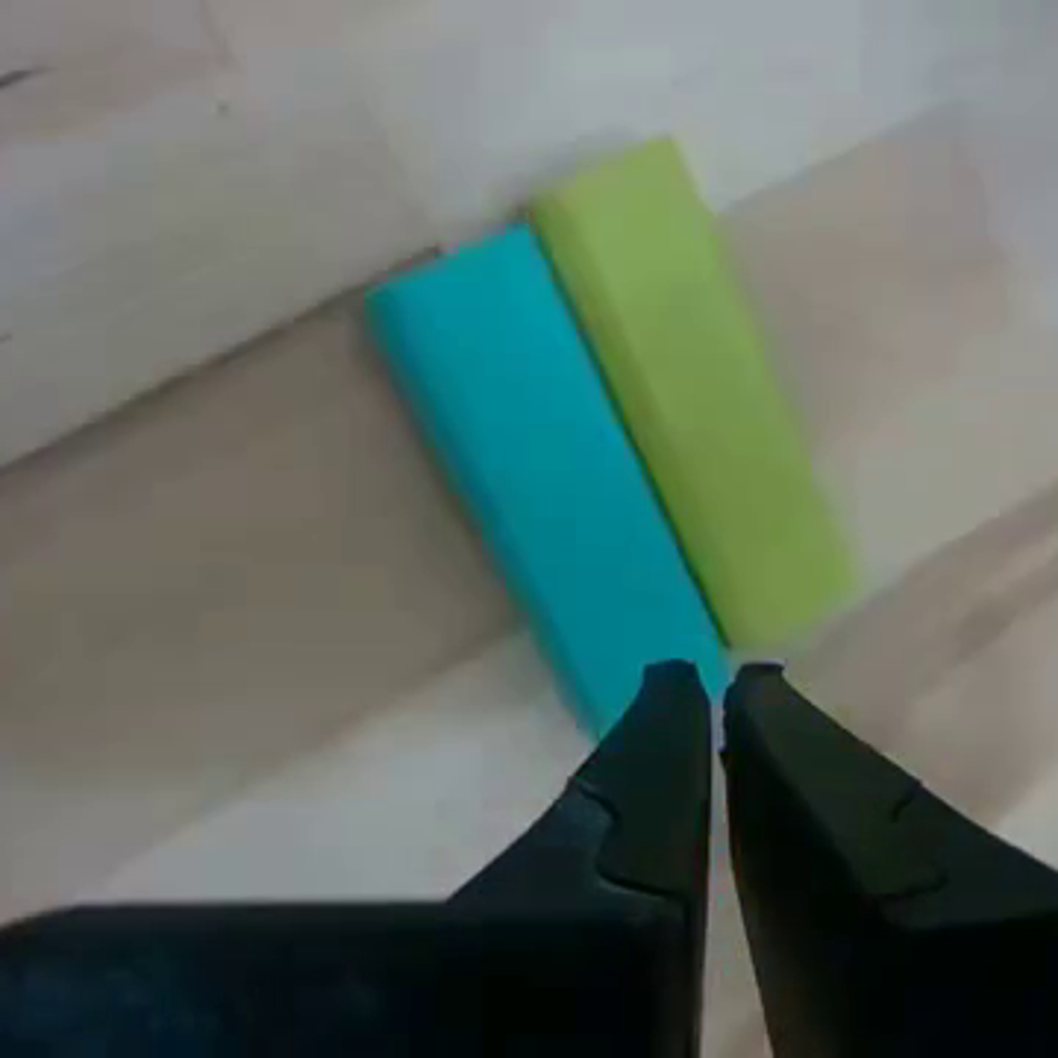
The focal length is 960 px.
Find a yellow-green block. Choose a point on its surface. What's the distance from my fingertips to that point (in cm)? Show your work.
Where the fingertips would meet: pixel (720, 704), depth ≈ 11.0 cm
Yellow-green block: pixel (627, 221), depth ≈ 13.4 cm
Ahead = object depth - fingertip depth = 13.4 - 11.0 = 2.4 cm
Right of the fingertips ≈ -1.1 cm
Down from the fingertips ≈ -6.4 cm
Distance = √(ahead² + right² + down²) = √(2.4² + (-1.1)² + (-6.4)²) = 6.9 cm
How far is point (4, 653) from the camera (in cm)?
12.3
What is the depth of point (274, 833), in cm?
14.0
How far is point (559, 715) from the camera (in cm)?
15.5
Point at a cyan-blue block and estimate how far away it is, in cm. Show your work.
Position in the image: (468, 318)
Edge pixels: (481, 523), (632, 453)
Size in the image = √((632 - 481)² + (523 - 453)²) = 166 px
True size ≈ 2.4 cm
Depth = focal length · true size / size in the image = 960 · 2.4 / 166 = 13.9 cm
